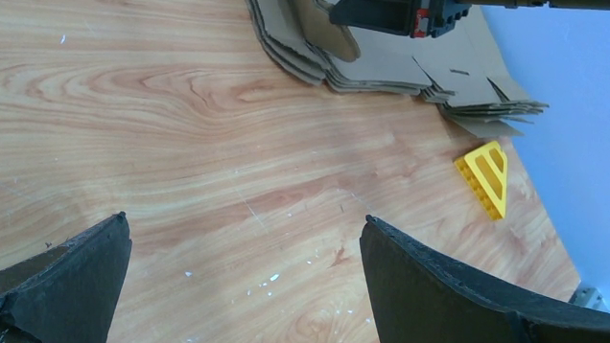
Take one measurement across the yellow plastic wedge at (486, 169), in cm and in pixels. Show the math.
Real span ≈ 8.2 cm
Opposite edges: (475, 150), (506, 202)
Span in the image = sqrt((506 - 475)^2 + (202 - 150)^2) = 61 px
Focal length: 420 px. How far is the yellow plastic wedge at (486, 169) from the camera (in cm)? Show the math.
Depth = focal length * real span / span in the image = 420 * 8.2 / 61 = 56.5 cm
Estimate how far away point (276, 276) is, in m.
0.304
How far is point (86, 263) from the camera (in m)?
0.107
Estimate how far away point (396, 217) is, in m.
0.417
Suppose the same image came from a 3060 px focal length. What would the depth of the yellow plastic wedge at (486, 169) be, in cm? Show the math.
Depth = focal length * real span / span in the image = 3060 * 8.2 / 61 = 411.3 cm
